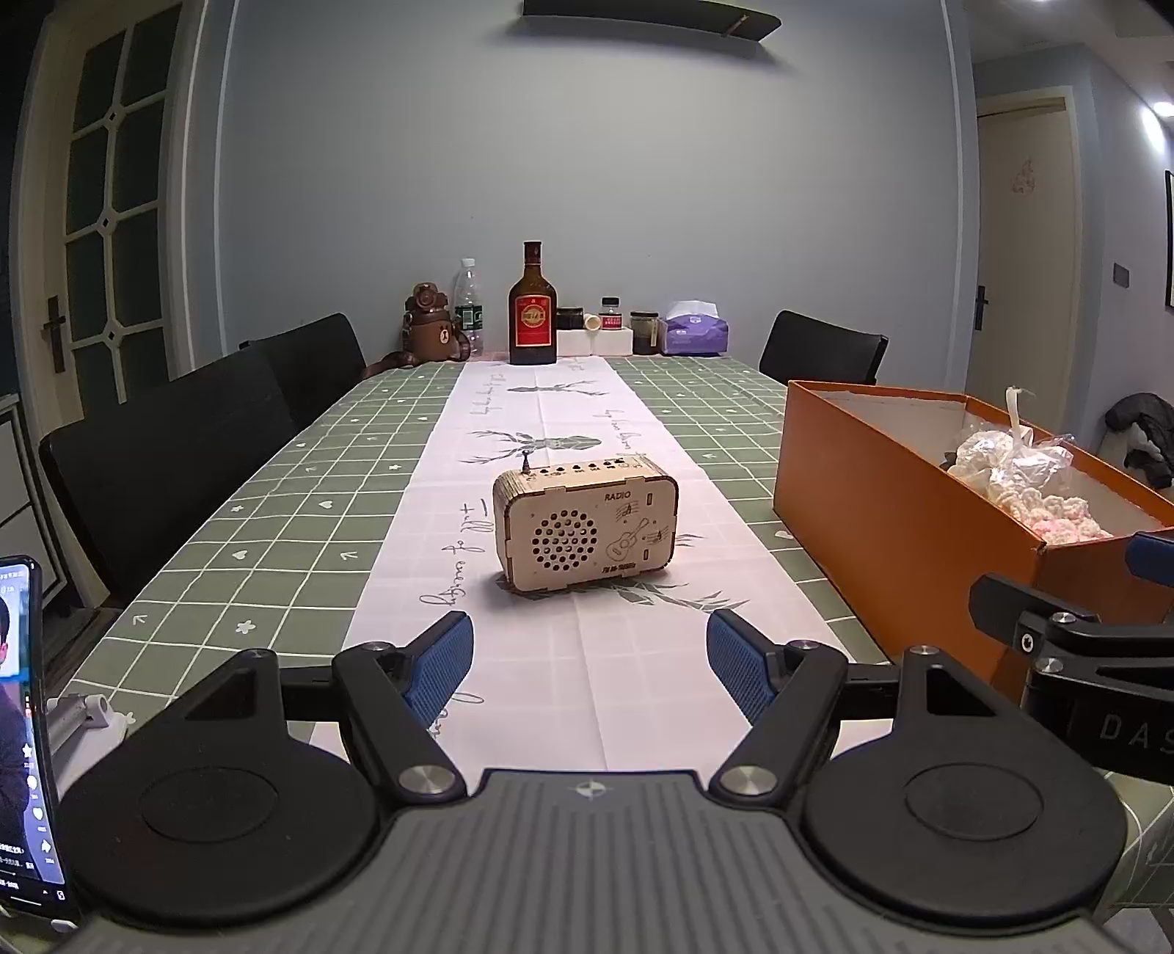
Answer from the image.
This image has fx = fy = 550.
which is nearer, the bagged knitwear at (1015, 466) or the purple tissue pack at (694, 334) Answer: the bagged knitwear
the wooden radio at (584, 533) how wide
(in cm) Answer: 7.9 cm
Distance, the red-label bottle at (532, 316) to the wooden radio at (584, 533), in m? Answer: 0.810 m
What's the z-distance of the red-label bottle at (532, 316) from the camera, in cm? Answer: 105.4 cm
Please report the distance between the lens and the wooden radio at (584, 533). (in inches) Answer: 13.5 in
